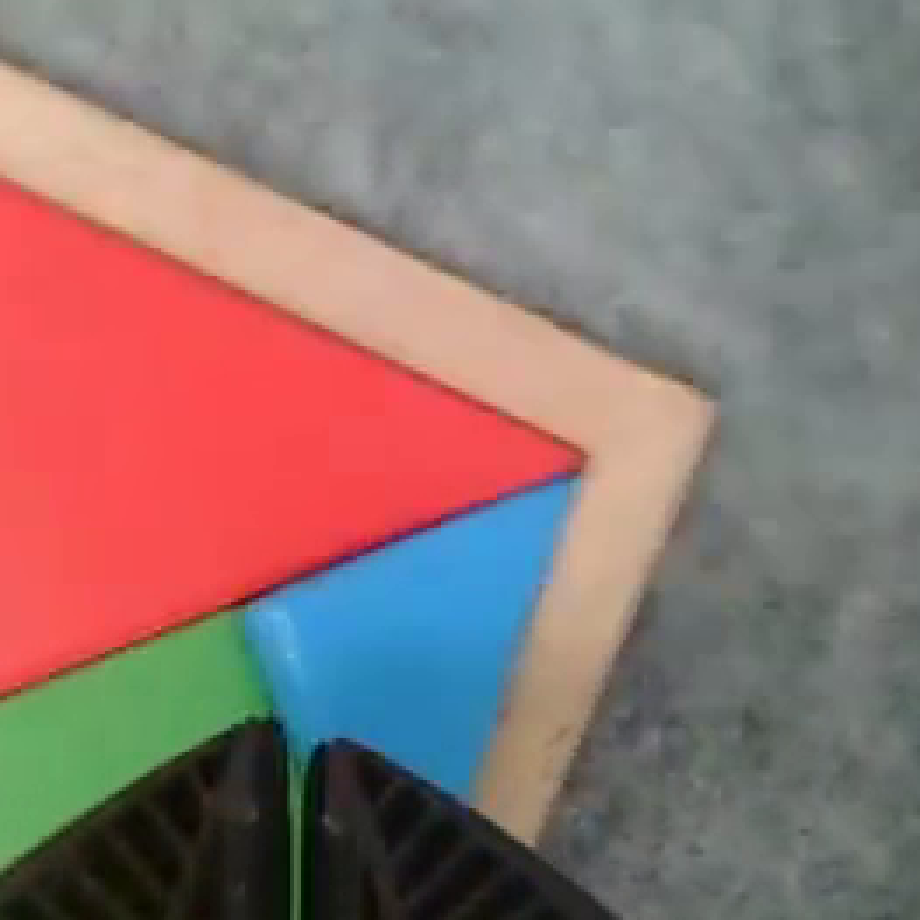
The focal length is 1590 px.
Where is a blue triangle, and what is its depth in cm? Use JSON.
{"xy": [390, 648], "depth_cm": 15.1}
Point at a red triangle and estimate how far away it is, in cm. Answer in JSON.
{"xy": [54, 442], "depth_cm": 14.7}
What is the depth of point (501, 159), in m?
0.163
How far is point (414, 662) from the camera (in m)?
0.152
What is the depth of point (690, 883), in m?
0.165
